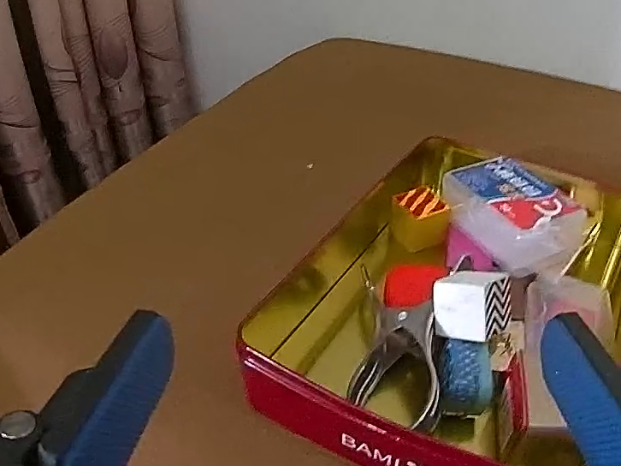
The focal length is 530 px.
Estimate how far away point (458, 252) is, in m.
0.338
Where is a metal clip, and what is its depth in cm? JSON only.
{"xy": [394, 355], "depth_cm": 27.3}
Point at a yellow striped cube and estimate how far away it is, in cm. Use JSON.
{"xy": [419, 218], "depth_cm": 35.0}
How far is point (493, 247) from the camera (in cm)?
31.7
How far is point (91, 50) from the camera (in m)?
0.801
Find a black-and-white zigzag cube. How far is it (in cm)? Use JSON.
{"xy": [475, 303], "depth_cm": 25.2}
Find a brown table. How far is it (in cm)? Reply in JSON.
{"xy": [192, 224], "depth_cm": 39.6}
